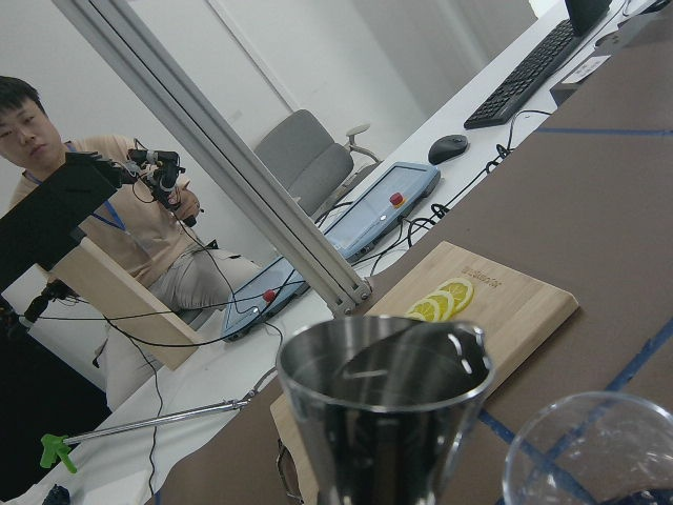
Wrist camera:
What's the distance from my viewpoint to pixel (x=342, y=431) (m)? A rough figure will do. Answer: approximately 0.21 m
Estimate how far from the lens pixel (x=172, y=167) is. [m] A rough figure will do. Answer: approximately 1.24 m
Pixel (x=33, y=490): how much farther than pixel (x=150, y=105) (m)? A rough figure will do. Answer: approximately 0.72 m
Seen from the camera, which is farther off, pixel (x=496, y=82) or pixel (x=545, y=187)? Answer: pixel (x=496, y=82)
Pixel (x=328, y=469) is how far from the camera (m)? A rough figure will do. Answer: approximately 0.22 m
